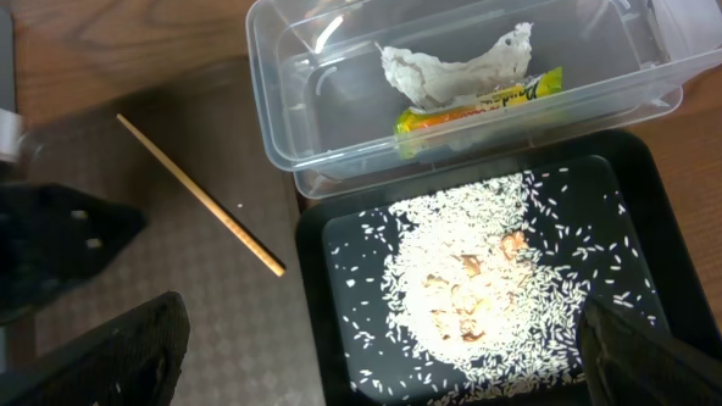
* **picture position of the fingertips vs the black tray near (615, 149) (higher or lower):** lower
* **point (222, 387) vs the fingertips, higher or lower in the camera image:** lower
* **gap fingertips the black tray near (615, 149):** 11 inches
